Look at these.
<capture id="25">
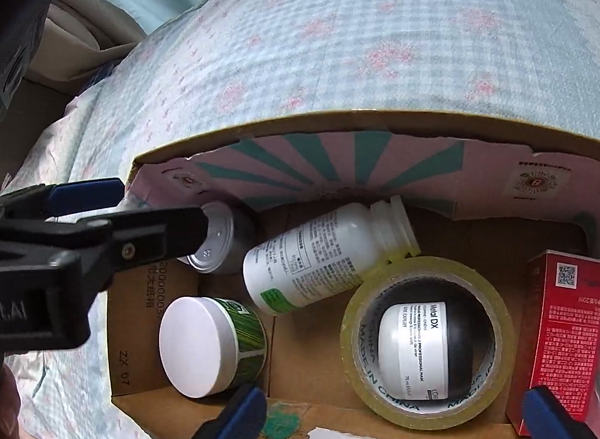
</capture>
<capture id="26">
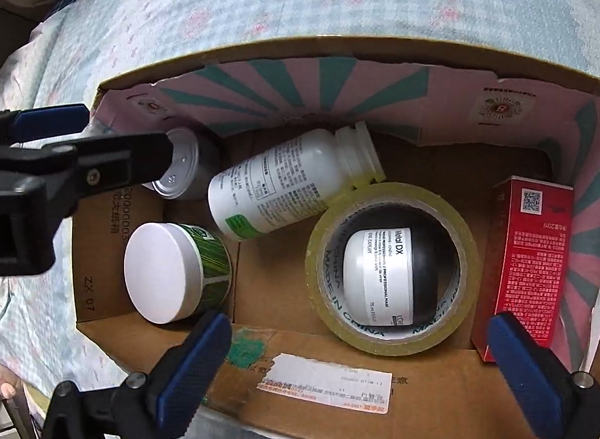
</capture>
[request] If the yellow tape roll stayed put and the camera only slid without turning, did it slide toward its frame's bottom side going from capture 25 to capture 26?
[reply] yes
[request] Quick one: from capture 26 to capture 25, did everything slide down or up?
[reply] down
